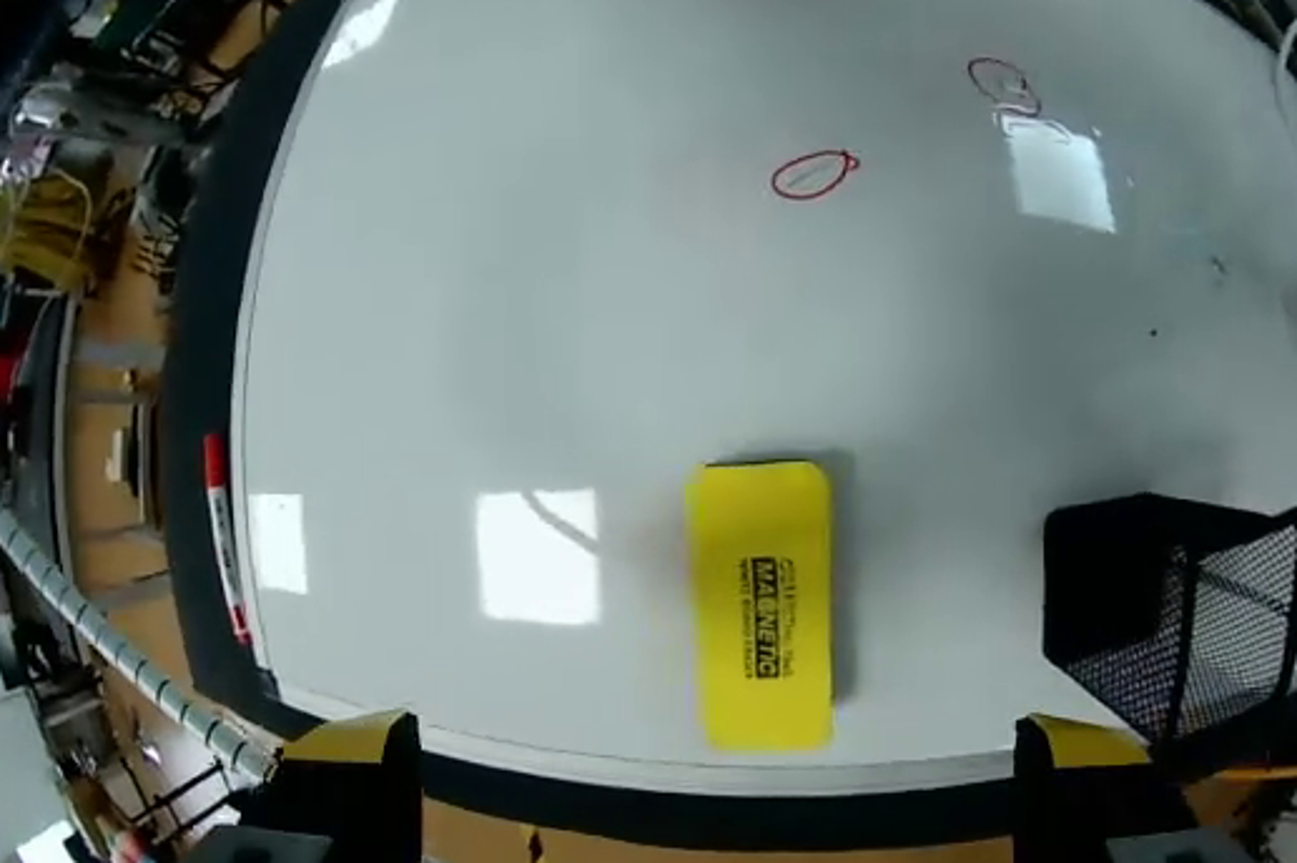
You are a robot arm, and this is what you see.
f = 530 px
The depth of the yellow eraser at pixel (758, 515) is 7.1 inches.
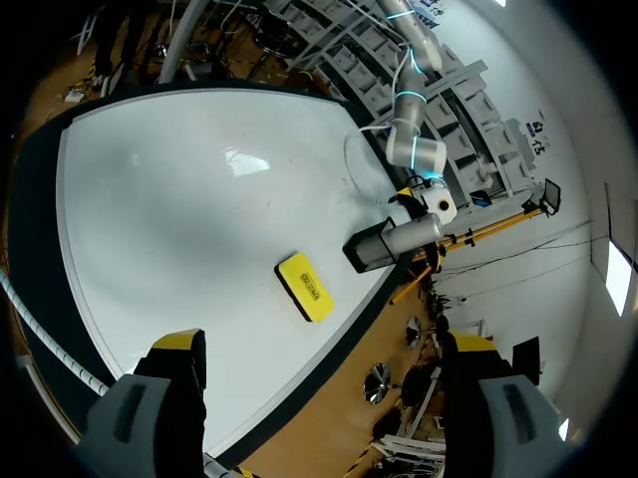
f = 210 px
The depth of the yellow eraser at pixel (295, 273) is 12.3 inches.
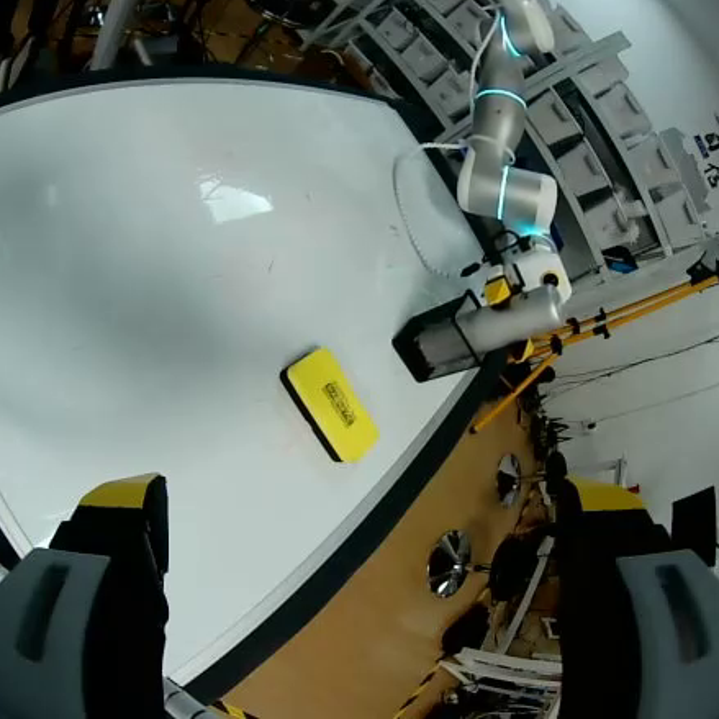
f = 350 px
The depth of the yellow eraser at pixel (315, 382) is 12.3 inches.
